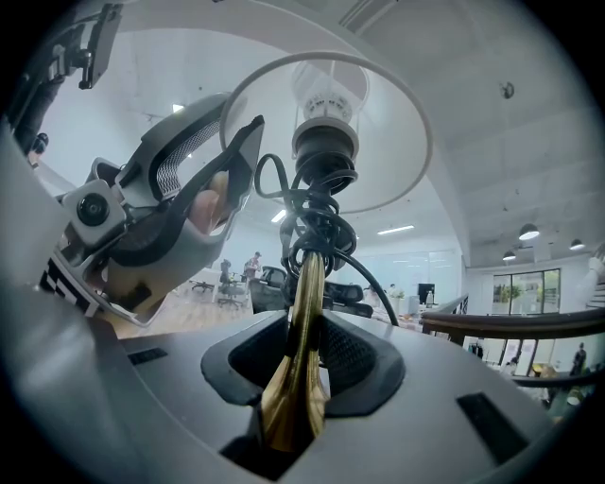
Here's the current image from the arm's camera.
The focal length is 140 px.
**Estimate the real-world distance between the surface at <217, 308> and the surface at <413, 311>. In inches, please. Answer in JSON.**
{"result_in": 145.8}

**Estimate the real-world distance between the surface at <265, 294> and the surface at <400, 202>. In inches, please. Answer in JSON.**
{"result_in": 179.1}

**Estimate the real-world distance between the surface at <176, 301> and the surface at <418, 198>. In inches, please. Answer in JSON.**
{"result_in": 266.9}

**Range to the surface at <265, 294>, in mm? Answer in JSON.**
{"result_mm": 1234}

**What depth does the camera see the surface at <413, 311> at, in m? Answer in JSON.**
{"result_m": 1.418}

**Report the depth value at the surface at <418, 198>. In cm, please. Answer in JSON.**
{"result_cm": 339.3}

